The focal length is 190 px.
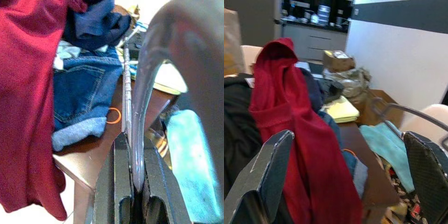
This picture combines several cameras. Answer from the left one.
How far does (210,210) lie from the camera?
375mm

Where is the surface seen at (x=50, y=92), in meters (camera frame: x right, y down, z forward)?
(-0.089, -0.028, 0.276)

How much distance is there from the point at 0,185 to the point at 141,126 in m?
0.304

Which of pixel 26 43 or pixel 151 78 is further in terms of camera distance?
pixel 26 43

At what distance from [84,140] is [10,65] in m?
0.159

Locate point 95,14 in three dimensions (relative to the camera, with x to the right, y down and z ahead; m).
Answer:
(-0.027, -0.166, 0.321)

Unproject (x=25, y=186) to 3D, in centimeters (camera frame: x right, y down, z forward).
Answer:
(-14.2, 12.3, 31.5)

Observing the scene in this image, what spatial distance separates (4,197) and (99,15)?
13.44 inches

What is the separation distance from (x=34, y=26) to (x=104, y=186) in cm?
26.2

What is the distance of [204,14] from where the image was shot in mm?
43

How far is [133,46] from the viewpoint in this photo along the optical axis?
462mm

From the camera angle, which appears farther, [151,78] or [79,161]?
[79,161]

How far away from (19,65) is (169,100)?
0.356 meters

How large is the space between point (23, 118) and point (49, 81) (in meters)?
0.062

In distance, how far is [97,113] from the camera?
343 mm

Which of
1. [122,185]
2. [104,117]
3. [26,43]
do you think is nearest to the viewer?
[122,185]

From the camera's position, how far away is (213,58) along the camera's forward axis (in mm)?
44

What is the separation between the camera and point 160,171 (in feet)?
0.231

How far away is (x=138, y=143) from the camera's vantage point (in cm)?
7.3

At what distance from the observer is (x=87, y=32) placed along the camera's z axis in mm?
319

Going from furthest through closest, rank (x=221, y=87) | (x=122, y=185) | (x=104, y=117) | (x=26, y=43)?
1. (x=104, y=117)
2. (x=26, y=43)
3. (x=122, y=185)
4. (x=221, y=87)

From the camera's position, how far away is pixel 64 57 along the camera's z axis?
1.039 feet

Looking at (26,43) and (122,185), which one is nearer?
(122,185)
